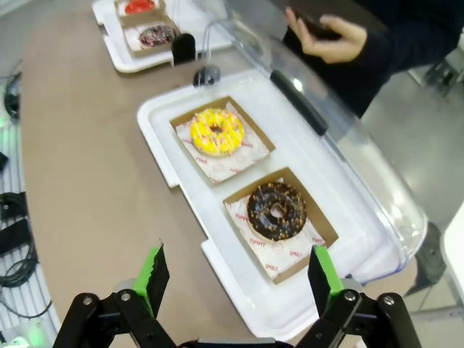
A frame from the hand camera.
Input: The yellow sprinkled donut @ <216, 130> is the destination. Which way should the brown paper box @ <316, 217> be pushed: left or right?
Output: left
Input: Would the gripper, opening to 51 millimeters, be too small for the chocolate donut @ <276, 206>? Reply YES or NO.
Output: YES.
Input: Does the width of the yellow sprinkled donut @ <216, 130> fall short of 58 millimeters? Reply YES or NO.
Output: NO.
Input: The location of the yellow sprinkled donut @ <216, 130>: how do I move the chocolate donut @ <276, 206> there, using the camera's left/right, up/down and forward/back? Report lengths in millimeters. Positive means right and down and forward.
Output: -94, -127, +58
Input: To be placed on the brown paper box @ <316, 217>, does the yellow sprinkled donut @ <216, 130> have to go down or up in the frame?
Output: down
